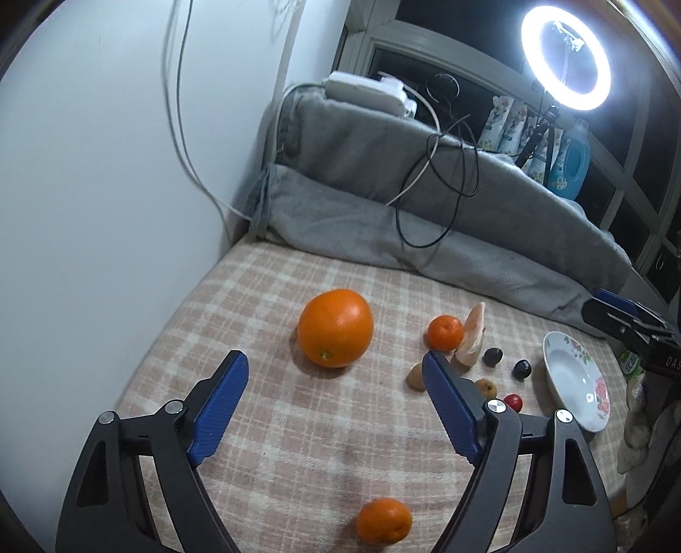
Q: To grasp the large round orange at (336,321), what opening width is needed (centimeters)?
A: 6 cm.
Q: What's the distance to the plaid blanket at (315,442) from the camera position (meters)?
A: 0.17 m.
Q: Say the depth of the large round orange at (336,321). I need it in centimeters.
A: 20 cm.
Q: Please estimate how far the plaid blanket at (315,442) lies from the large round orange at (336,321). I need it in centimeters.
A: 9 cm.
